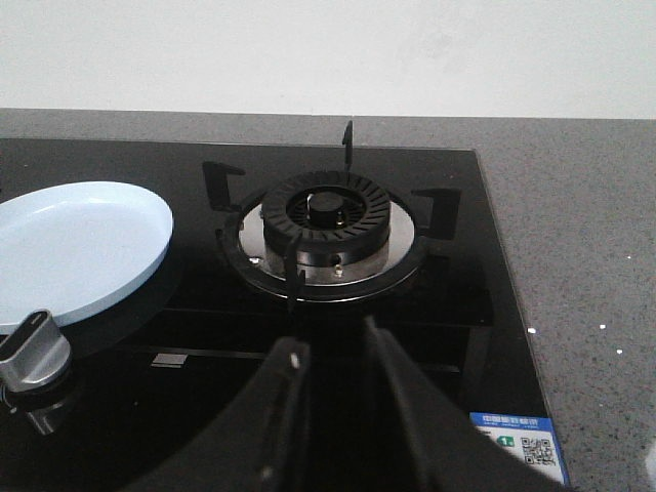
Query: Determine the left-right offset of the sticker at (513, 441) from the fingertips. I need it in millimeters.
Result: Right: 101 millimeters
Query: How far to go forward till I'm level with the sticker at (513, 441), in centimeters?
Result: 12.9 centimeters
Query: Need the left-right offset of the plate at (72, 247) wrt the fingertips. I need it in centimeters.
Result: Left: 22.0 centimeters
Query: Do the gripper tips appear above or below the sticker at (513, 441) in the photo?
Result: Above
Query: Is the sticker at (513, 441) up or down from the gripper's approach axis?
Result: Down
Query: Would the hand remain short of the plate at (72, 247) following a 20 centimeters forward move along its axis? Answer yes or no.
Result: Yes
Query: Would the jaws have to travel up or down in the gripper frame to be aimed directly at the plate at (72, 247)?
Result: Down
